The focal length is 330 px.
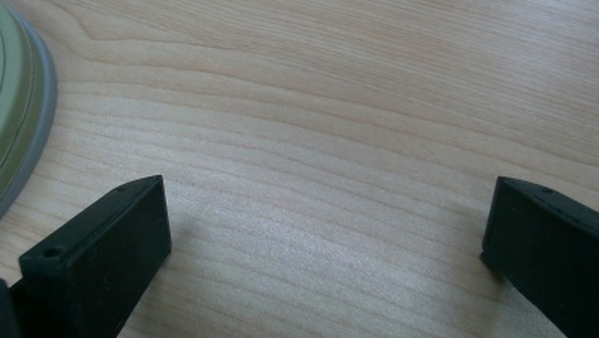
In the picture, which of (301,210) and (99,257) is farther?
(301,210)

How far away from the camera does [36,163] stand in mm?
109

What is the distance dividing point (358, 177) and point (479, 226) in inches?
1.57

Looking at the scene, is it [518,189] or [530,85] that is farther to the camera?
[530,85]

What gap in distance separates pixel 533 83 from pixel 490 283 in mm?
81

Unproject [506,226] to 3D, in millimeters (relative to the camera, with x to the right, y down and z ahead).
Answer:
(49, 14, 77)

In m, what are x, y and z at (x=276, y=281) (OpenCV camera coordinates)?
(-0.007, 0.032, 0.093)

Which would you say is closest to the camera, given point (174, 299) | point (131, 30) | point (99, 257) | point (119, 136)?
point (99, 257)

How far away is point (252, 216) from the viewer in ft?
0.33

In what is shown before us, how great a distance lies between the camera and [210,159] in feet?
0.36

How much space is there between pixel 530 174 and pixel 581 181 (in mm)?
16

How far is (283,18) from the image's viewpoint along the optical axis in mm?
140

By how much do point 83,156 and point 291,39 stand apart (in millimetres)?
90

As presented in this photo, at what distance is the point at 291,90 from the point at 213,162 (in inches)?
1.57

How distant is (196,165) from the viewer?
0.11 meters

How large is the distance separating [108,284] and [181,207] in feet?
0.14

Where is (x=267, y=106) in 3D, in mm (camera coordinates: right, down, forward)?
(-12, -23, 120)

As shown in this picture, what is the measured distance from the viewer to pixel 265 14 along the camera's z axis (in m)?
0.14

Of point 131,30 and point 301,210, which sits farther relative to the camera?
point 131,30

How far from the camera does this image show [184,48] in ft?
0.43

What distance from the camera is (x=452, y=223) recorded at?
0.10 meters

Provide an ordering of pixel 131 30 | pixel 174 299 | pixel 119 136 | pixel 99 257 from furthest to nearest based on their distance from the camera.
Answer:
pixel 131 30 > pixel 119 136 > pixel 174 299 > pixel 99 257

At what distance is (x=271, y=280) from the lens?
9.3cm
